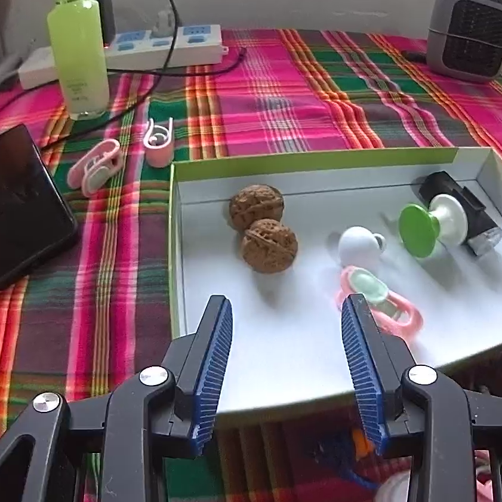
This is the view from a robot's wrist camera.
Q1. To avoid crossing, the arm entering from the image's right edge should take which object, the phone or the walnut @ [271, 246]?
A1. the walnut

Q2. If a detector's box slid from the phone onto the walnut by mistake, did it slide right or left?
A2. right

